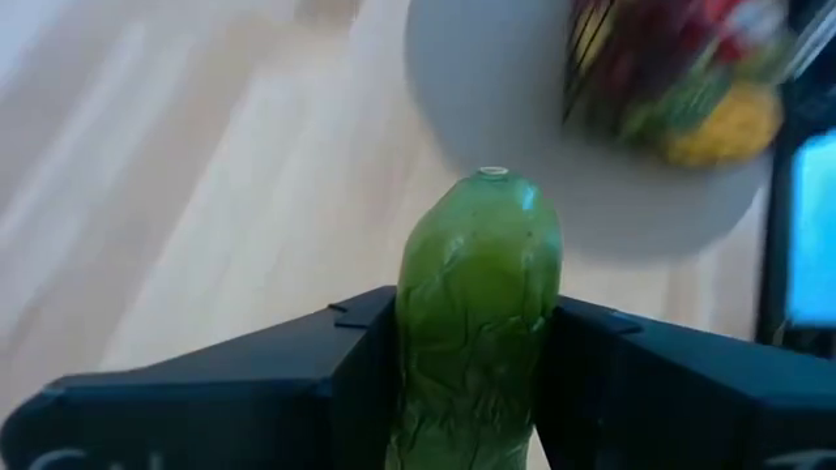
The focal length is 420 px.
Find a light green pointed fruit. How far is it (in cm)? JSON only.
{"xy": [480, 266], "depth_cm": 8.1}
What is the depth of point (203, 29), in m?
0.32
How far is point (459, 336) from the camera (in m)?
0.08
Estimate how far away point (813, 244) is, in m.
0.39
